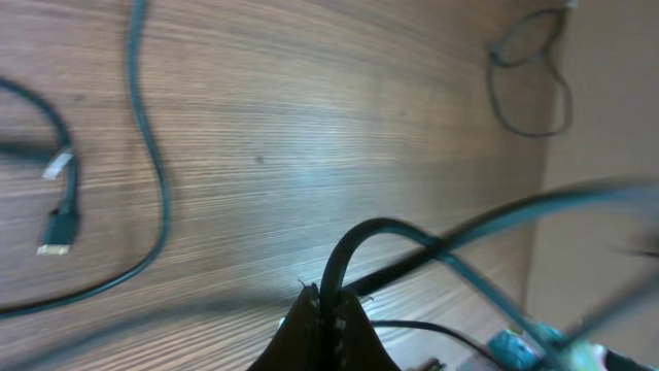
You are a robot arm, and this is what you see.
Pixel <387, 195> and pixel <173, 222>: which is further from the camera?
pixel <387, 195>

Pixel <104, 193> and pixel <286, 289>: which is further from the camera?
pixel <286, 289>

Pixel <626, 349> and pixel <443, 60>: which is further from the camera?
pixel <626, 349>

